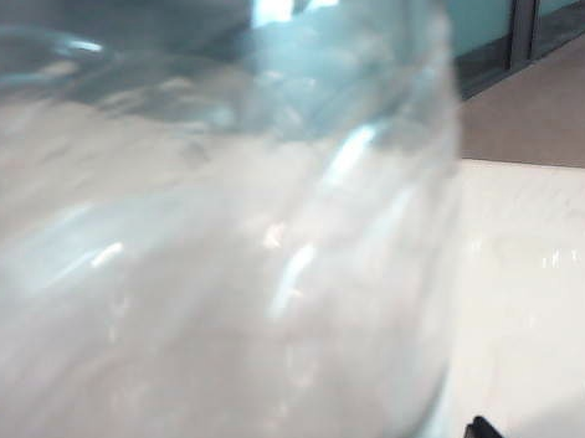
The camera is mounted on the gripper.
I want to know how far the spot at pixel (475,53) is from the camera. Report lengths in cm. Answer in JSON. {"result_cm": 315.4}
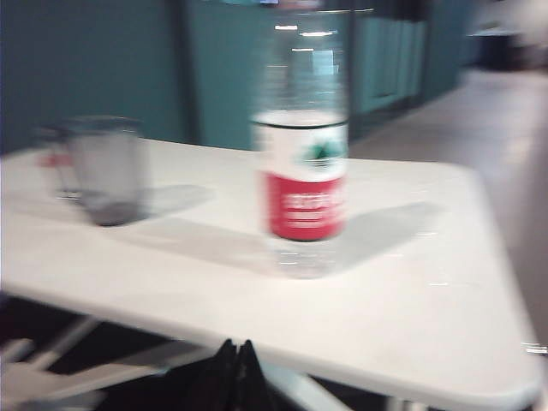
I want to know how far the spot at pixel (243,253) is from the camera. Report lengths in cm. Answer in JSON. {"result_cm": 36.1}
